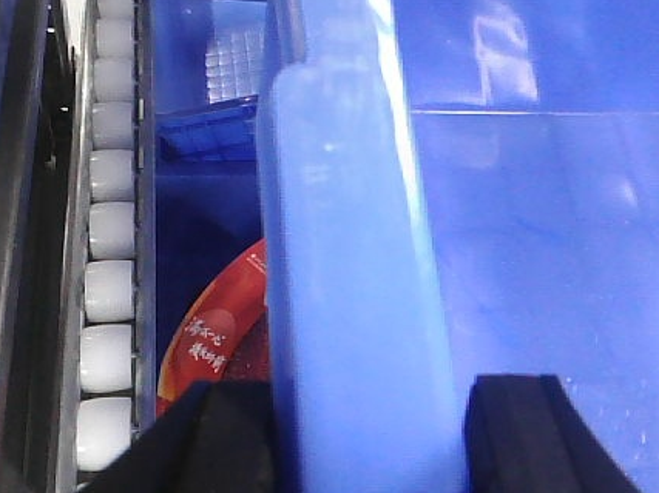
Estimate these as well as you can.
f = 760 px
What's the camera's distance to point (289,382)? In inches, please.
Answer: roughly 4 in
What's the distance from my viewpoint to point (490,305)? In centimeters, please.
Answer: roughly 30 cm
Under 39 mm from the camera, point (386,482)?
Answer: no
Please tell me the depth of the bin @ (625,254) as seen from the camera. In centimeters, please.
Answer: roughly 31 cm
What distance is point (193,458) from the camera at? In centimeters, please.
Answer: roughly 9 cm
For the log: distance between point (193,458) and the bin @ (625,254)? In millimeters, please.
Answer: roughly 265 mm
